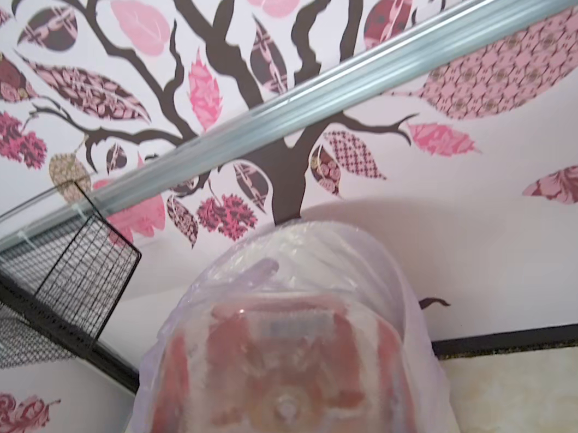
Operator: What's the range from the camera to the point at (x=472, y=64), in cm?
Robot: 33.7 cm
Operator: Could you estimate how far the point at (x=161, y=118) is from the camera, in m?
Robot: 0.416 m
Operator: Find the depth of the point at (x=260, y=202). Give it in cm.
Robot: 48.5 cm
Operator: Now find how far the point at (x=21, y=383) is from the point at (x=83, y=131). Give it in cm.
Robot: 51.9 cm
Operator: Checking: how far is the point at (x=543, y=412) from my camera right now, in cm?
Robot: 44.5 cm
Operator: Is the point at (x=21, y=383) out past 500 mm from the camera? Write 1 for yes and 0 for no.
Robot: 1
